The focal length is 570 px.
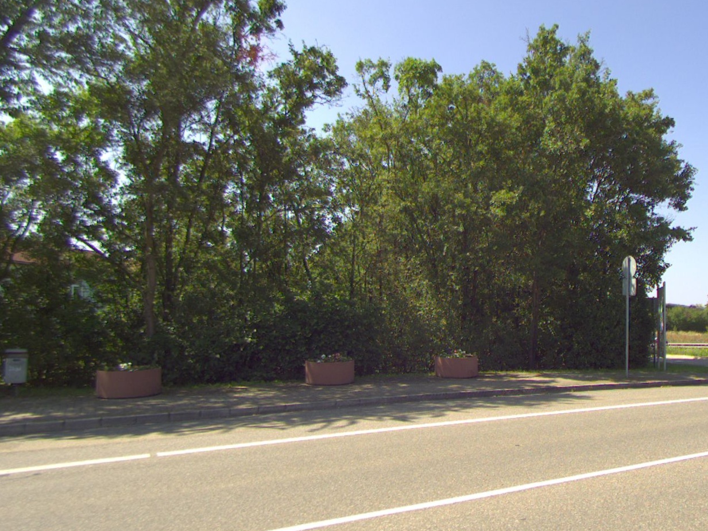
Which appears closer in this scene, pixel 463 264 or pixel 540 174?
pixel 540 174

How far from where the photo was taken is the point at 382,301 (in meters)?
16.8

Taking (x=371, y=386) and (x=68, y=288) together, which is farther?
(x=68, y=288)

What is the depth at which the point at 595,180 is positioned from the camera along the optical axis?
2040 centimetres

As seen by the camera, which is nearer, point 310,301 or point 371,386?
point 371,386

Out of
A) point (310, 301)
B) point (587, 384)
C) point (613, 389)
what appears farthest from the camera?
point (310, 301)

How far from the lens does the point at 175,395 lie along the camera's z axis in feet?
37.3

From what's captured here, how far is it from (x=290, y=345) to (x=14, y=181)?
7279 mm

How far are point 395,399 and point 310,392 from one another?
1.70 meters

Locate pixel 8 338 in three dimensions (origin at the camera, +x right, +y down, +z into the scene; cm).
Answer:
(-803, 168, 1441)

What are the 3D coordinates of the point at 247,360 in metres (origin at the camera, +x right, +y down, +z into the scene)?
(-2.66, 2.33, 14.73)

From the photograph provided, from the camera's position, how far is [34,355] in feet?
47.5

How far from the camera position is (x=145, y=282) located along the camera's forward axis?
17303mm

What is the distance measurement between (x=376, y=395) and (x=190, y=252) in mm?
6515

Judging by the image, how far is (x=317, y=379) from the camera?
13264 millimetres

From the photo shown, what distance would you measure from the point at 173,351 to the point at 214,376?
1126 mm

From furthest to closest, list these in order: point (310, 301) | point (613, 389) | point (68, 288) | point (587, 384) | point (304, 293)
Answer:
point (68, 288)
point (304, 293)
point (310, 301)
point (587, 384)
point (613, 389)

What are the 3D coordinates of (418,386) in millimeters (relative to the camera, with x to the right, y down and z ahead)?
(1427, 2550, 12226)

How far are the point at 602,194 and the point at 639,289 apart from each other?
3.57m

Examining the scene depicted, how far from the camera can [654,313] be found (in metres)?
19.0

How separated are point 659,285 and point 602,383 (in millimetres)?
6246

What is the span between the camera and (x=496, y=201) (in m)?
15.6

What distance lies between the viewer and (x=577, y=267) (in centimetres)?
2088
